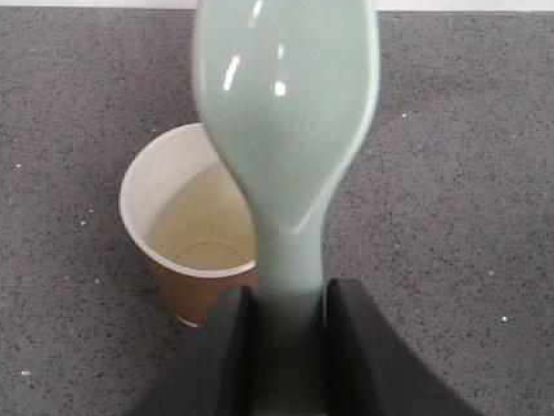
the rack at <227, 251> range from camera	No rack in view.
spoon pixel	<285, 53>
